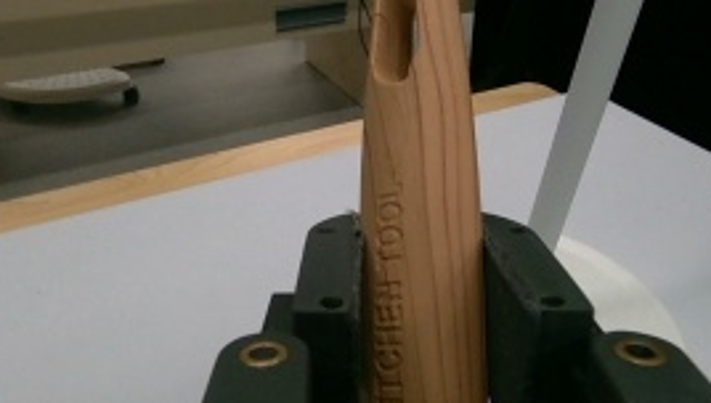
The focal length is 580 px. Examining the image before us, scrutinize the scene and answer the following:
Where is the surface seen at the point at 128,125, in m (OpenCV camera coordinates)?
(-0.688, -0.228, 1.748)

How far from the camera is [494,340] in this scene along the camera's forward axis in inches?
3.48

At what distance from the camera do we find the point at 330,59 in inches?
80.20

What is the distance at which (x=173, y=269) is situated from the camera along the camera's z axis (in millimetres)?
395

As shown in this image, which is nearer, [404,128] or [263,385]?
[263,385]

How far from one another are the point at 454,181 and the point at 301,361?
41mm

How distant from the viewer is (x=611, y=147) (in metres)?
0.58

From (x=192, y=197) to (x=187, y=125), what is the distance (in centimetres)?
137.4

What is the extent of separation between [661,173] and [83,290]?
502 millimetres

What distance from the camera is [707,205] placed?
49.7cm

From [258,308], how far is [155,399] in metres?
0.09

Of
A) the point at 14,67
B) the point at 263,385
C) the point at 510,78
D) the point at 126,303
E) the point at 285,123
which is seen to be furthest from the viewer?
the point at 285,123

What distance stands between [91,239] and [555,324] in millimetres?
406

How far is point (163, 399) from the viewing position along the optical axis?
0.31 m

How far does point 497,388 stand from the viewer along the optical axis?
0.09 meters

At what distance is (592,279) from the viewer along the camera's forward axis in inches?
15.48

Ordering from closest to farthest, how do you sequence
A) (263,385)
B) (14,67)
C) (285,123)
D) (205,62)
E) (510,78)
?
(263,385)
(14,67)
(510,78)
(285,123)
(205,62)

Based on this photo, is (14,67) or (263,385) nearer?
(263,385)

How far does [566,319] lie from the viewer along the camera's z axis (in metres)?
0.07

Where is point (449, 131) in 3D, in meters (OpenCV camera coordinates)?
(0.015, -0.011, 0.095)

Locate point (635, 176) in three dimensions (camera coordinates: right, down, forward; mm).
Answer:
(259, -23, 533)

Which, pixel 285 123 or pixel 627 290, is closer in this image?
pixel 627 290

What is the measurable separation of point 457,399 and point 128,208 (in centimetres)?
41.3
